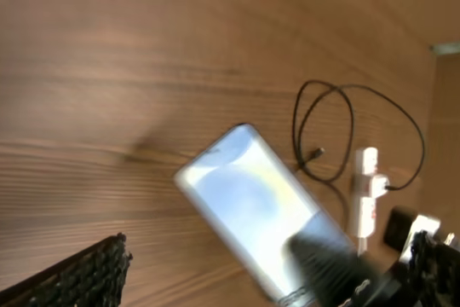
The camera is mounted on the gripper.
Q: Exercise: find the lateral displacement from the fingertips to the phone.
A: left: 1.2 cm
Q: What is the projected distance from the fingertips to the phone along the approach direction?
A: 12.9 cm
